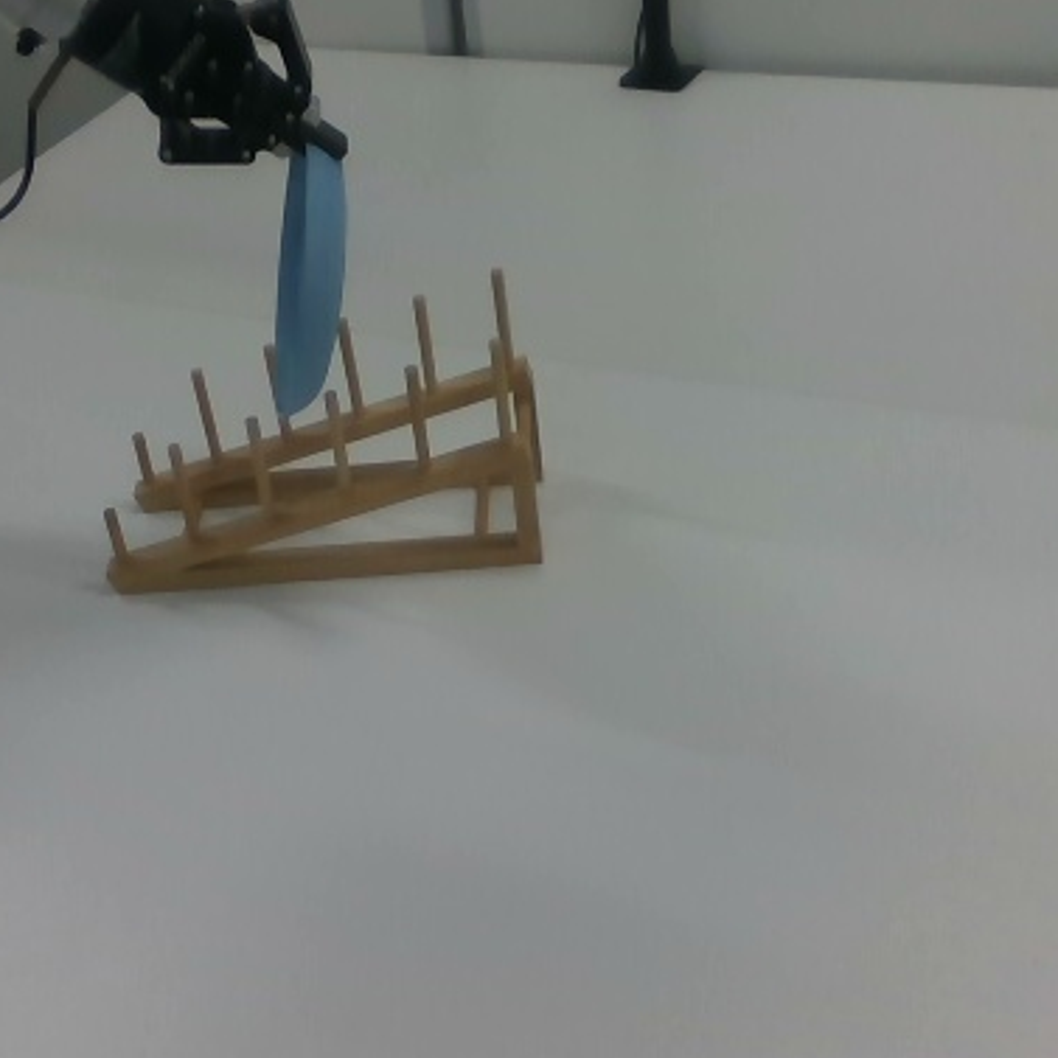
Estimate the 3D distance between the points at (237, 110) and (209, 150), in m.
0.035
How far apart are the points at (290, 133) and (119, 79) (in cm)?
11.0
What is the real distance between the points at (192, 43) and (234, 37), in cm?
2.5
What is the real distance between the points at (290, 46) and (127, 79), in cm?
9.7
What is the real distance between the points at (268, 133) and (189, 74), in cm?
6.0
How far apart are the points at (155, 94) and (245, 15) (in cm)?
7.3
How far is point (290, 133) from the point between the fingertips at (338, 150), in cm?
3.6
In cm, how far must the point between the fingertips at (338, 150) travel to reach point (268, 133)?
4.9
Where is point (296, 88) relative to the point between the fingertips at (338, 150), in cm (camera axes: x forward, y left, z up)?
-4.3, 2.3, 3.0
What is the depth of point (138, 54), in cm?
97.0
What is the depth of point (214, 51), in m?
0.994
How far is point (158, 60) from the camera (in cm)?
97.3
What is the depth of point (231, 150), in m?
1.042
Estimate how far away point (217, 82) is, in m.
1.013
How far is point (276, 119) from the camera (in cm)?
104.2
